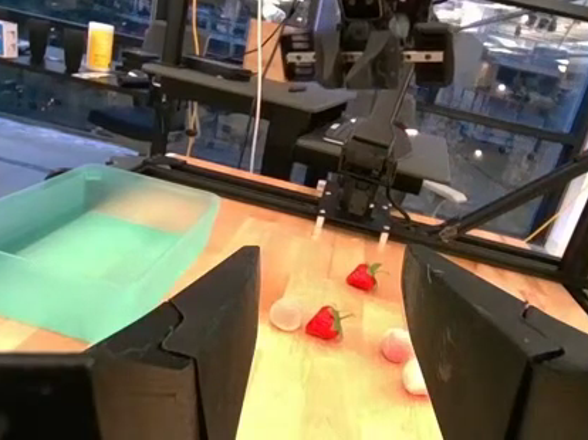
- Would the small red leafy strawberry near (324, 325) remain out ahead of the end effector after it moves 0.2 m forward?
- Yes
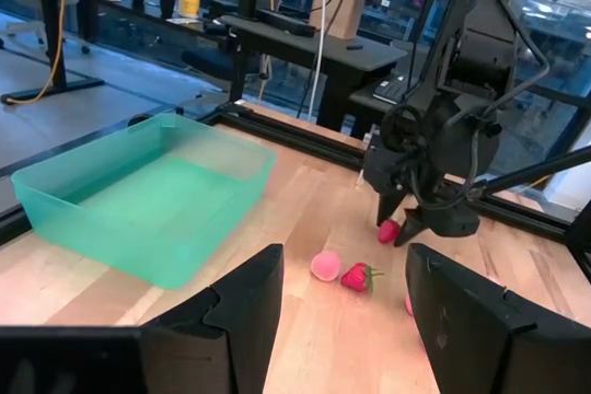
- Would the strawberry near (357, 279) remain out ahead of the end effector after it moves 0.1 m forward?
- Yes
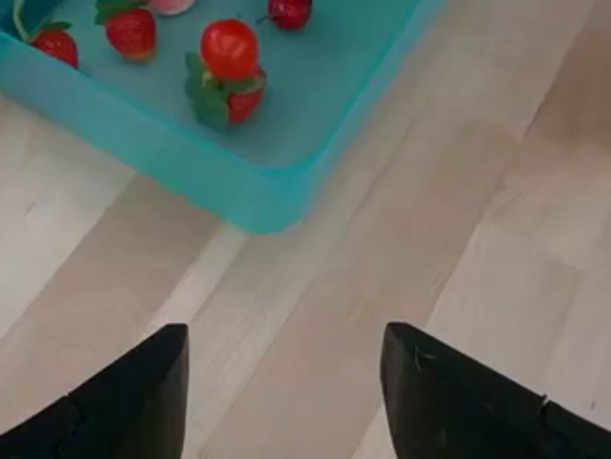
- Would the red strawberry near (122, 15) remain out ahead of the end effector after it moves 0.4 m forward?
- No
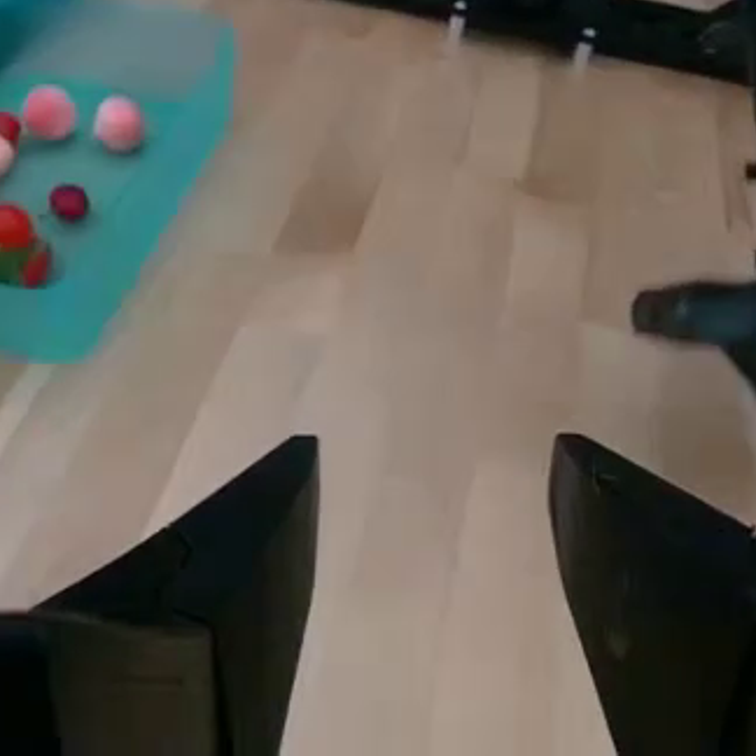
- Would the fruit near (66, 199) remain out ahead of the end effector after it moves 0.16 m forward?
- Yes
